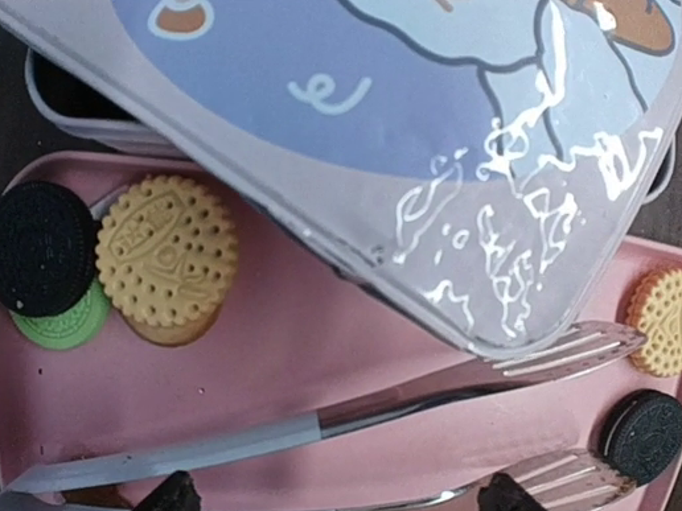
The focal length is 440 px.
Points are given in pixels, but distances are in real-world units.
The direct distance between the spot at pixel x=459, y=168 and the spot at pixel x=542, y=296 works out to 0.03 m.
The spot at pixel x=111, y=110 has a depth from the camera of 0.10 m.
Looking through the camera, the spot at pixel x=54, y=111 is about 0.09 m away.
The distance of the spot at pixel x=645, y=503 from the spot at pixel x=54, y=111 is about 0.28 m.
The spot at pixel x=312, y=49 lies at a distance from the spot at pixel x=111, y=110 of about 0.05 m.
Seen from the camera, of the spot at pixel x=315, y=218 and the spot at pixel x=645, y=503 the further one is the spot at pixel x=645, y=503.
